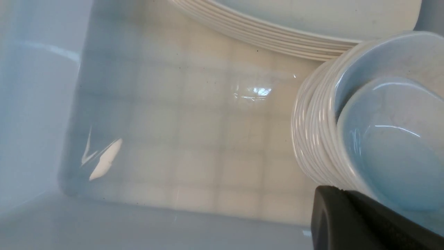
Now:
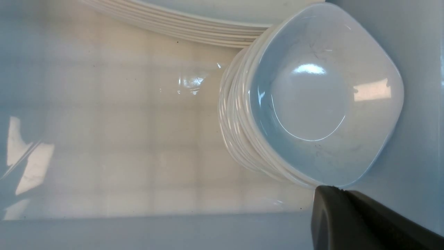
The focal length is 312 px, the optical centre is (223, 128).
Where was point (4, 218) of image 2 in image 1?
[85, 196]
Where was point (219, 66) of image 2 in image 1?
[295, 76]
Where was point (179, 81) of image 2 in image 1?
[254, 88]
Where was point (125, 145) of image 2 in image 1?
[198, 144]
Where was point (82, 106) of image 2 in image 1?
[165, 102]
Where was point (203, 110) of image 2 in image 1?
[274, 118]
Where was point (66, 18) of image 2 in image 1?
[160, 21]
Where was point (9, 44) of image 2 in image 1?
[109, 40]
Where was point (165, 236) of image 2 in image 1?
[224, 237]
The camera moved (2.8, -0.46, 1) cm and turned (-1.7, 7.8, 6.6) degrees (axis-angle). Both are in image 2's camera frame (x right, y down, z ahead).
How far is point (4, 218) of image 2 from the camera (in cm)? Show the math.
In image 1: (85, 196)
Lens distortion: small
Without the rotation = (85, 196) rotated by (1.7, -7.8, -6.6) degrees = (41, 210)
Disparity in x = 41 - 4 = 37 px
Pixels from centre = 41 - 223 = -182 px
Depth = (focal length × move right - pixels from centre × move ahead) / disparity = (312 × 2.8 - (-182) × 1) / 37 = (873.6 - (-182)) / 37 = 1055.6 / 37 = 28.5 cm
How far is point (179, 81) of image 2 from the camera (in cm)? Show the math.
In image 1: (254, 88)
Lens distortion: small
Without the rotation = (254, 88) rotated by (1.7, -7.8, -6.6) degrees = (206, 78)
Disparity in x = 206 - 179 = 27 px
Pixels from centre = 206 - 223 = -17 px
Depth = (focal length × move right - pixels from centre × move ahead) / disparity = (312 × 2.8 - (-17) × 1) / 27 = (873.6 - (-17)) / 27 = 890.6 / 27 = 33.0 cm
